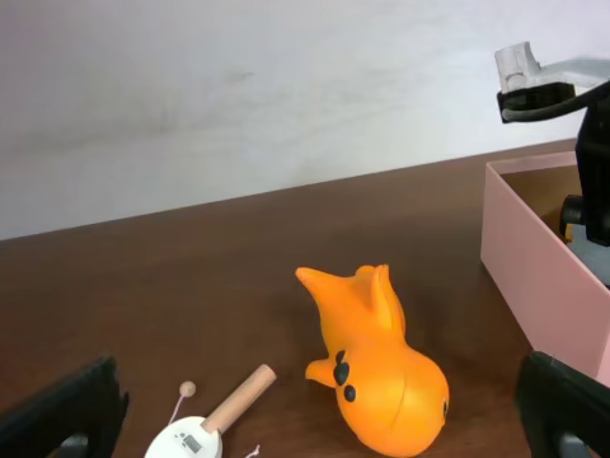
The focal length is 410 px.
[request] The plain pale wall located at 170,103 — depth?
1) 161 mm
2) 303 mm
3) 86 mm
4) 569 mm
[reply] 4) 569 mm
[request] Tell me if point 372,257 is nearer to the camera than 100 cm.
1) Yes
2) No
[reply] 1) Yes
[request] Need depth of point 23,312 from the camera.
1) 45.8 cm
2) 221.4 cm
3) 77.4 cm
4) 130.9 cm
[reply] 1) 45.8 cm
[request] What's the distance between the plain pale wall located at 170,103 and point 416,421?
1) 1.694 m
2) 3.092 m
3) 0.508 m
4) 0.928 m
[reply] 3) 0.508 m
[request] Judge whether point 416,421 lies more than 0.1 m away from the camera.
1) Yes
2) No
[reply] 1) Yes
